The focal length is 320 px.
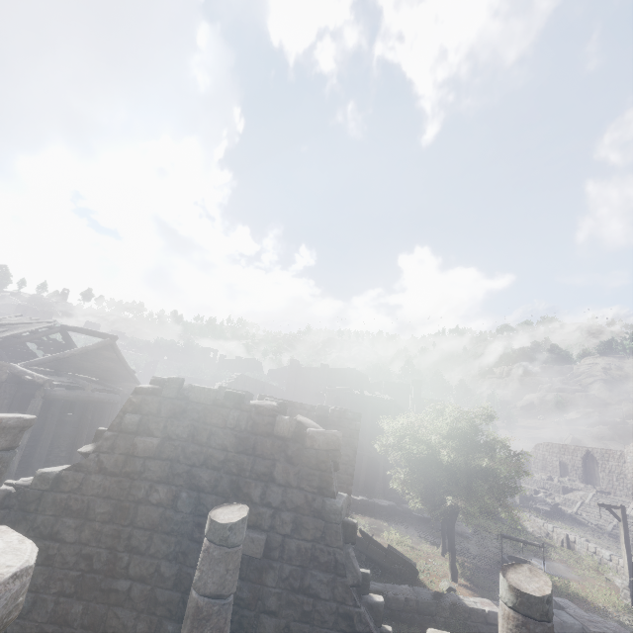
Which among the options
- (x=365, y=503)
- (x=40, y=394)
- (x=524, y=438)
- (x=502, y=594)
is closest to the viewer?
(x=502, y=594)

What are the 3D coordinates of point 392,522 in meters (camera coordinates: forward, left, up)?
(23.38, -5.59, -15.23)

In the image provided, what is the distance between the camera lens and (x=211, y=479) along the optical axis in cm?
643

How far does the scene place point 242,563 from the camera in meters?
5.96

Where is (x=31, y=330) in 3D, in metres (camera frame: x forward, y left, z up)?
(19.73, 17.79, -0.89)

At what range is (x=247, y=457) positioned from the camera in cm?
654

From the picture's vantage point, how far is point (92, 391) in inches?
672

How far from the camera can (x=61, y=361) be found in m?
17.5

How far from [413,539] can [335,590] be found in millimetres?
18867

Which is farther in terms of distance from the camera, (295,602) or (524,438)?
(524,438)

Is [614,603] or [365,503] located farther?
[365,503]

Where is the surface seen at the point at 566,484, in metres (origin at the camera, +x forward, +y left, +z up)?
(39.75, -31.37, -21.06)

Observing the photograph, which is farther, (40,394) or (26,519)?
(40,394)

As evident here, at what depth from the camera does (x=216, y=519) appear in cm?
385

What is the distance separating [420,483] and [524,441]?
255 ft

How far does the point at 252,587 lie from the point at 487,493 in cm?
1253

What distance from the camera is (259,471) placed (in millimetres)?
6445

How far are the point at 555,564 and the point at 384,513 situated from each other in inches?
439

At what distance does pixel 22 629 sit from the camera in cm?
575

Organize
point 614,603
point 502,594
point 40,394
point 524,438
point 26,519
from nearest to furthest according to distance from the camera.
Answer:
point 502,594, point 26,519, point 40,394, point 614,603, point 524,438

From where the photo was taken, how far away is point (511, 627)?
3.52 m

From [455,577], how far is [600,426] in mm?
83192

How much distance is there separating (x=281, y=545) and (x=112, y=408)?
657 inches
